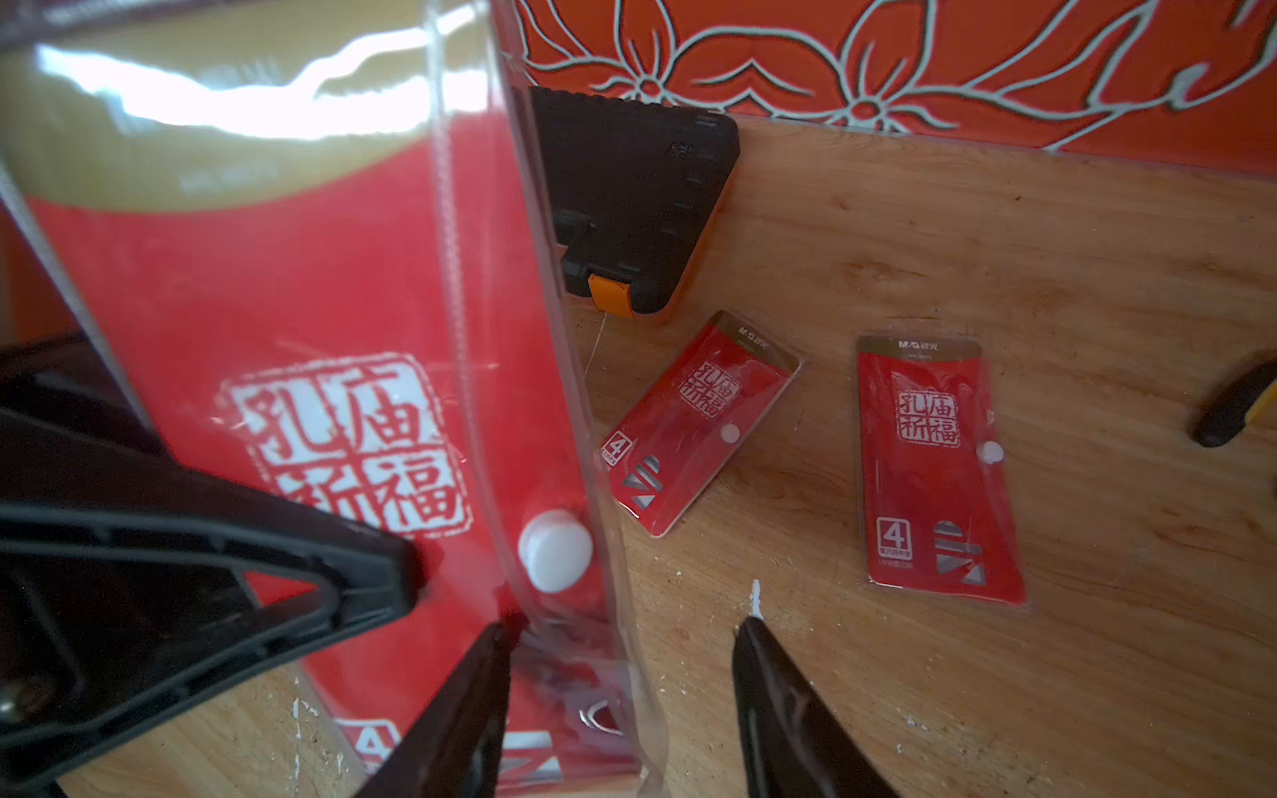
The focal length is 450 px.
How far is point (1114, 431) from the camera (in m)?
0.281
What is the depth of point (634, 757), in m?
0.119
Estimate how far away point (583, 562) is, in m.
0.088
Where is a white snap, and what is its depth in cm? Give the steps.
Position in the image: (556, 551)
Opposite edges: (537, 516), (575, 583)
Size in the image = √((575 − 537)² + (583 − 516)²) = 77 px
True size ≈ 1.5 cm
Distance = focal length × true size ÷ size in the image = 450 × 1.5 ÷ 77 = 8.8 cm
